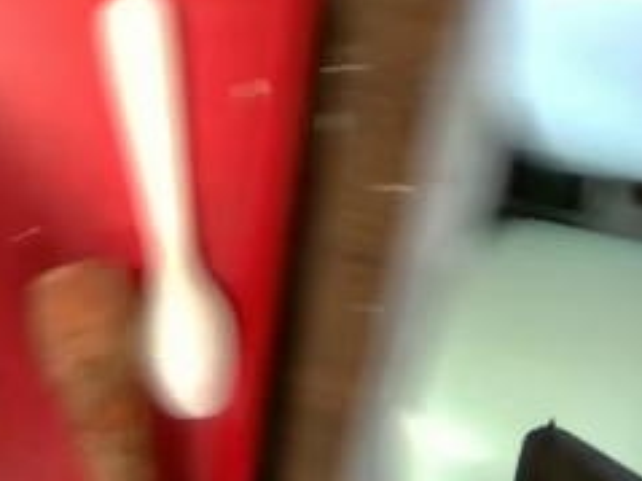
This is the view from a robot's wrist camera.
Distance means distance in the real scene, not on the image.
For the log: distance between the spot at (87, 407) and the spot at (573, 264)?
Answer:
About 18.0 cm, straight-line.
I want to know how far the spot at (30, 210) is from the spot at (294, 127).
Answer:
Just about 10.6 cm.
Which is further into the scene, the spot at (476, 463) or the spot at (127, 100)?
Answer:
The farther one is the spot at (127, 100).
what depth is the spot at (573, 264) at
Answer:
Estimated at 20.8 cm.
How far apart, point to point, are the spot at (12, 455) and the spot at (476, 463)?
Answer:
~20.7 cm
Depth estimate for the spot at (294, 127), please.
Answer:
About 30.9 cm from the camera.
